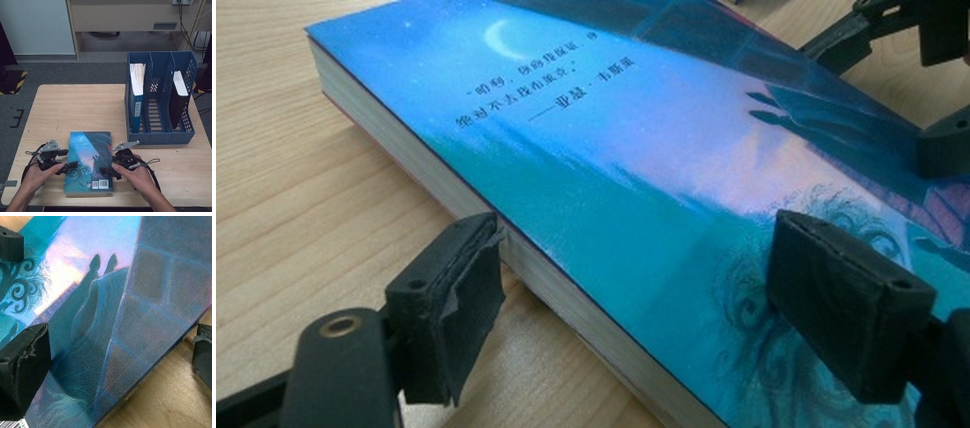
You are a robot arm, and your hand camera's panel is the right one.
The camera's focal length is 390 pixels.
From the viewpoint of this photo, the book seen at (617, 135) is 4.9 inches away.
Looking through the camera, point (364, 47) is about 4.8 inches away.
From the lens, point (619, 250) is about 3.8 inches away.
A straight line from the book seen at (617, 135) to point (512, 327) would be 2.7 inches long.
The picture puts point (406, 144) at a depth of 4.3 inches.
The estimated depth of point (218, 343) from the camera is 4.0 inches.
